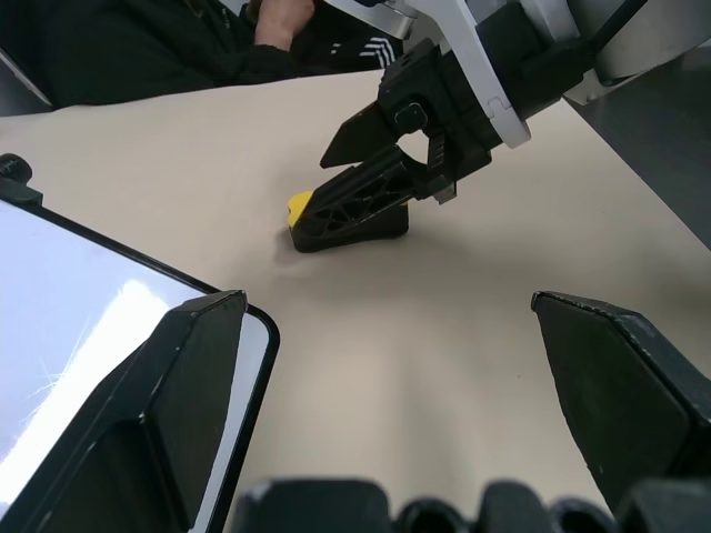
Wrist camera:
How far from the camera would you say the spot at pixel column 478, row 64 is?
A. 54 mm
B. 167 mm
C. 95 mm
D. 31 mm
B
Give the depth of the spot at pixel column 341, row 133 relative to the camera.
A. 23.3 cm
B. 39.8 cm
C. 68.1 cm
A
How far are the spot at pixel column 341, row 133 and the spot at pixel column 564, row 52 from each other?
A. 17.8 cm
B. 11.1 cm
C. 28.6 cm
B
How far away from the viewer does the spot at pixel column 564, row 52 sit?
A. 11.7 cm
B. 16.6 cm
B
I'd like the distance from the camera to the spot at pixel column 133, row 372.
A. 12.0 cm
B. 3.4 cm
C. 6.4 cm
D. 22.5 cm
C
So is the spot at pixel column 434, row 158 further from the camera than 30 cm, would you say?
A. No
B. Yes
A
